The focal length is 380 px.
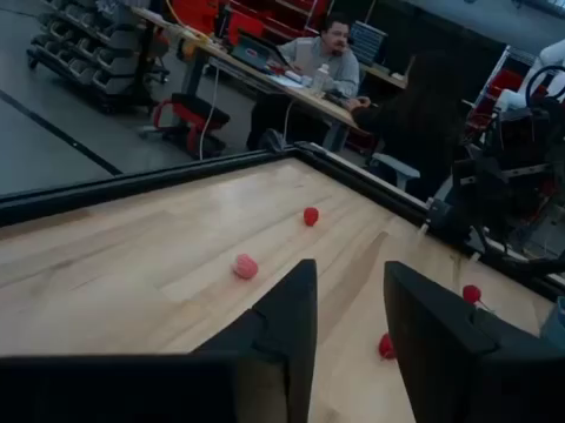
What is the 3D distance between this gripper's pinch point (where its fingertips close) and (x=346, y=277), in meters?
0.361

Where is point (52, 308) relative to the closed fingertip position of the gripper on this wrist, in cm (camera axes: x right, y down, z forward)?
(-18.6, 5.1, 18.1)

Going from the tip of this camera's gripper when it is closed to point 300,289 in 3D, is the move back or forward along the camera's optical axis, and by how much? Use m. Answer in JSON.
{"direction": "back", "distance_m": 0.023}

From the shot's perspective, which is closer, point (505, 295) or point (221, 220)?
point (221, 220)

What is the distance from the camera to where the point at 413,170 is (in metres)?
1.679

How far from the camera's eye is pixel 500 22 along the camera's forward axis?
419.9 cm

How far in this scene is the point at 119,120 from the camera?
9.448ft

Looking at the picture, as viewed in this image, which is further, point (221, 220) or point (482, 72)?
point (482, 72)

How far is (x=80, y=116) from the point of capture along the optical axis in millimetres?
2703

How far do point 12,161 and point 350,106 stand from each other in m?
1.767

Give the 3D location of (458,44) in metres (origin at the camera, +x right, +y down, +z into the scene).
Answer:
(2.077, -1.979, 4.319)

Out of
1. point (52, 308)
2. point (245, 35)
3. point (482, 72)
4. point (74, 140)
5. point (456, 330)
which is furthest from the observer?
point (482, 72)

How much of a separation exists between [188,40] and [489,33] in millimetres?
3677

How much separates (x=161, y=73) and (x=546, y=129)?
333.0cm

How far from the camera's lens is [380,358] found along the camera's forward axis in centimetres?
35.6

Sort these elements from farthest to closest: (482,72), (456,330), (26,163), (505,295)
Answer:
(482,72) > (26,163) > (505,295) > (456,330)

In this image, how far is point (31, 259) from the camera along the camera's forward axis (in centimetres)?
32.4

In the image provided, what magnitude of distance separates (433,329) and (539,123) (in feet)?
1.881

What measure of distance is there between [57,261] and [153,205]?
141 millimetres

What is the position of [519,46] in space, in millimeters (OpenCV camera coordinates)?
(2749, -1920, 4172)

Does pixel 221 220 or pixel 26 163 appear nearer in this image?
pixel 221 220

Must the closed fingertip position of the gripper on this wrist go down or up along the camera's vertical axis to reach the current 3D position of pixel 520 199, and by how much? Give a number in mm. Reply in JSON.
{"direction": "up", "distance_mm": 39}

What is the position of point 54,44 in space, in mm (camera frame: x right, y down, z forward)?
(-1679, -1244, 2970)

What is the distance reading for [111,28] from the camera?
106.01 inches

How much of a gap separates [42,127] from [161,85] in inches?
48.60

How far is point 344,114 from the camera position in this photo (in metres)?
2.056

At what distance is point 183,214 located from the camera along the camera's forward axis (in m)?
0.461
